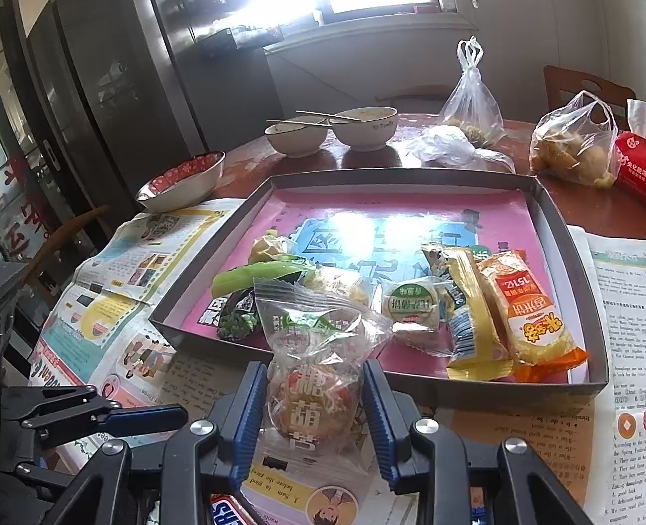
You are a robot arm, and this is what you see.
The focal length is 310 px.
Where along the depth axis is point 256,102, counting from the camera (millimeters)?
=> about 1135 mm
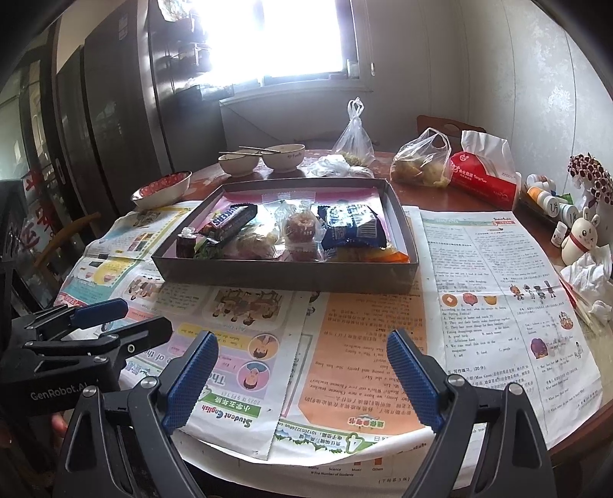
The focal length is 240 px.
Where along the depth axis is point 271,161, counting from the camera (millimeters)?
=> about 528 mm
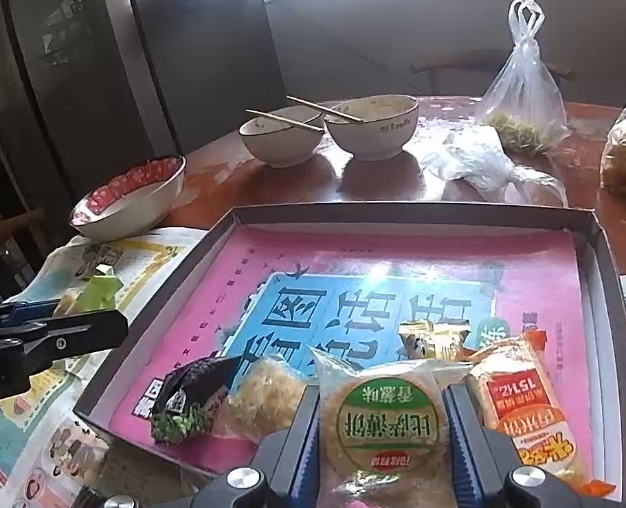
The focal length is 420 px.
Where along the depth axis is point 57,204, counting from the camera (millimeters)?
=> about 1273 mm
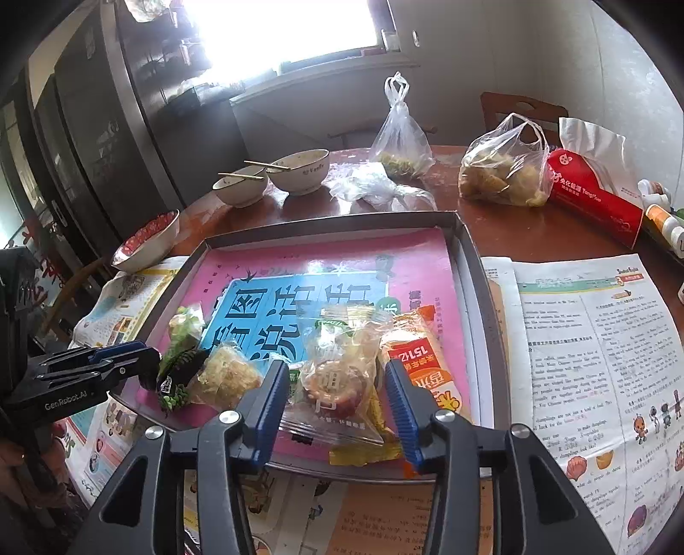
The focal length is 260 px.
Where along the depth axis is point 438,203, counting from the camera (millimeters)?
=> about 331 mm
